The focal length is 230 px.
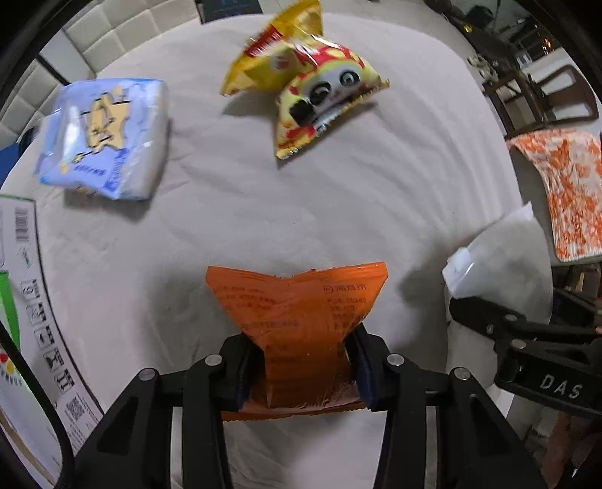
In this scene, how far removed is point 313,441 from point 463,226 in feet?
0.70

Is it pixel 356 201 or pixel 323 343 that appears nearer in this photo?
pixel 323 343

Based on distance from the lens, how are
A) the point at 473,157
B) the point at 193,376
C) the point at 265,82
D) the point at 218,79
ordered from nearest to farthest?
the point at 193,376, the point at 265,82, the point at 218,79, the point at 473,157

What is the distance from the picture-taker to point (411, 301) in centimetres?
14.5

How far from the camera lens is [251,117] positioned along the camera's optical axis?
12.7 centimetres

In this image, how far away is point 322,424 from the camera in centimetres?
14.4

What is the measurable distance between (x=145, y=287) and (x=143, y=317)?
0.072 ft

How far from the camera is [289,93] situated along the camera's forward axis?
100 millimetres

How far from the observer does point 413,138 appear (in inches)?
5.50

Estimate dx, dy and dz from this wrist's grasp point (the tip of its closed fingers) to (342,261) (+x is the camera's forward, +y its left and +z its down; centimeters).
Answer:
(0.8, -2.5, -3.0)

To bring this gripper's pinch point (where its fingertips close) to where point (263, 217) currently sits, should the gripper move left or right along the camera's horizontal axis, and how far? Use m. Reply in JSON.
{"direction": "left", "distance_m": 0.022}

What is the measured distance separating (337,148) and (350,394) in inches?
5.38

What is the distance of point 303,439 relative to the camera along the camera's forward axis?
14.4 cm

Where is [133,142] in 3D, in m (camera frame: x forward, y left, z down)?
(0.091, 0.094, -0.063)

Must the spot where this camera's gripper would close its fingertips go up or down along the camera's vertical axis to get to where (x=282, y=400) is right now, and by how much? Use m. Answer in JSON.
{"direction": "down", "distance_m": 0.019}

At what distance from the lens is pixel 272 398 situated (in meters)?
0.07

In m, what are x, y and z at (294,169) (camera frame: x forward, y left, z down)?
(0.133, 0.004, -0.051)

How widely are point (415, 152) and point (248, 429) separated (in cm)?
24.4

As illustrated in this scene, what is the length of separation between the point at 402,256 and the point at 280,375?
11.0 cm

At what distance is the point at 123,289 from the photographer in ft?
0.41

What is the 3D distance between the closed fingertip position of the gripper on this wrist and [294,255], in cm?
3.5

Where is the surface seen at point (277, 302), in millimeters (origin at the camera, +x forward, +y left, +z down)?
(88, 9, 18)

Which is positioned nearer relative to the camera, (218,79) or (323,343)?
(323,343)

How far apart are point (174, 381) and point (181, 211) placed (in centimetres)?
10.0

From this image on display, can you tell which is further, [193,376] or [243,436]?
[243,436]

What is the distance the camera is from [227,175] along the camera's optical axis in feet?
0.42

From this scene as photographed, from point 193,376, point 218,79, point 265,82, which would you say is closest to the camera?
point 193,376
